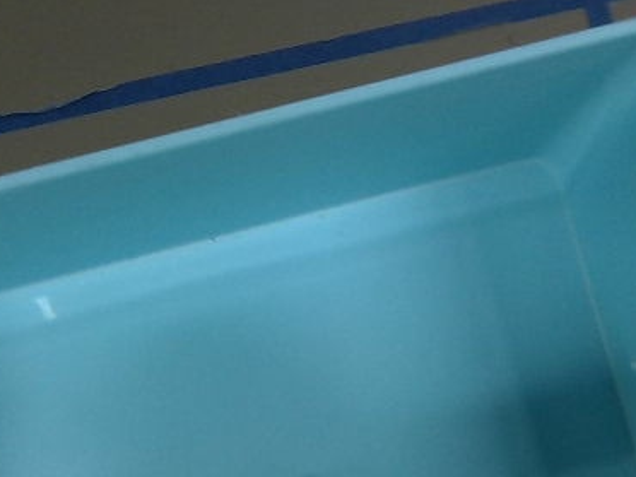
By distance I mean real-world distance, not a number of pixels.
the spot at (x=89, y=45) → the spot at (x=270, y=223) length	4 inches
the spot at (x=580, y=204) distance from viewpoint	13 inches
the spot at (x=190, y=36) depth from viewpoint	14 inches
camera depth of the spot at (x=270, y=223)	13 inches
the spot at (x=361, y=426) camera depth	13 inches
depth reading for the spot at (x=89, y=45)	14 inches
the spot at (x=621, y=57) vs the spot at (x=400, y=183) closest	The spot at (x=621, y=57)
